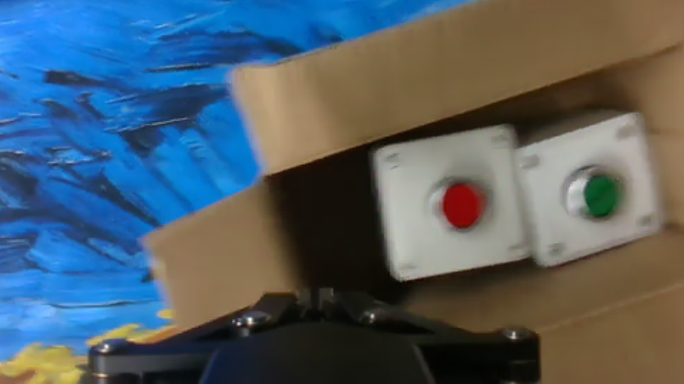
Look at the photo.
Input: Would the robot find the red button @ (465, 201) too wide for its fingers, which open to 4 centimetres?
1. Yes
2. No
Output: 2
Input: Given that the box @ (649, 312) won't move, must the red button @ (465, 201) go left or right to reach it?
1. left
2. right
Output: 2
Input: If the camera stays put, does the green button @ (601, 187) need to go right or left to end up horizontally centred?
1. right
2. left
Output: 2
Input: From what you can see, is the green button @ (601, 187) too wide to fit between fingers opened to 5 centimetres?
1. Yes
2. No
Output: 2
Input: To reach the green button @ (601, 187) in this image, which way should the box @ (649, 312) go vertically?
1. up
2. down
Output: 1
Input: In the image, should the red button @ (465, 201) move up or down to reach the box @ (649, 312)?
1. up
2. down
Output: 2
